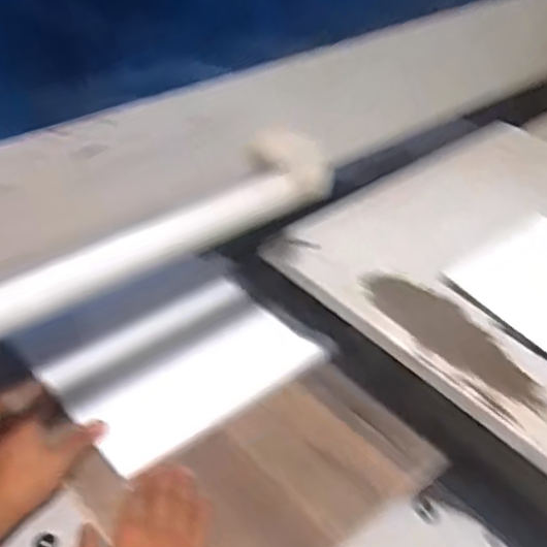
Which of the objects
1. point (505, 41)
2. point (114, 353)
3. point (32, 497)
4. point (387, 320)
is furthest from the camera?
point (505, 41)

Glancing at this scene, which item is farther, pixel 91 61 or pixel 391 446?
pixel 91 61

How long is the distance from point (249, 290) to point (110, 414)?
0.256m

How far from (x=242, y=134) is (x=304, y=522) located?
1.192 feet

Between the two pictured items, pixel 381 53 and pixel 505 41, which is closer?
pixel 381 53

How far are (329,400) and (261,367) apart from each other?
8.4 cm

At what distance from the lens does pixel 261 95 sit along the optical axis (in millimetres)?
598

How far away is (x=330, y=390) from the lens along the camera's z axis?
0.742 m

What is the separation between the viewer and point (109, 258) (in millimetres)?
494

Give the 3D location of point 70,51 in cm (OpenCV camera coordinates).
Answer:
(-23.1, -25.3, 75.1)

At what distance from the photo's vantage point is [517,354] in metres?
0.644

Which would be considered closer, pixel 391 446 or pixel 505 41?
pixel 391 446

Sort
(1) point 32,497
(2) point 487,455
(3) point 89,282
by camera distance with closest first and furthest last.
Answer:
(3) point 89,282, (1) point 32,497, (2) point 487,455

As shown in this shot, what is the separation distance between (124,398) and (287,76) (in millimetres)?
364

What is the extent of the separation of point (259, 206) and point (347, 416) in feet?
0.912

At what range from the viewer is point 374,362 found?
954 mm

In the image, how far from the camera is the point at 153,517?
22.61 inches

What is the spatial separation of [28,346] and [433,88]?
0.564 meters

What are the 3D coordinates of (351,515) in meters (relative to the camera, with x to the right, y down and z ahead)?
(0.074, 0.231, 0.630)

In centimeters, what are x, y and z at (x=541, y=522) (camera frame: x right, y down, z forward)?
(38.0, 35.5, 95.3)

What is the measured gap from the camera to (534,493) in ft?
3.156

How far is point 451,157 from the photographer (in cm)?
88.6

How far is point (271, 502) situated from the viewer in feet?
2.044
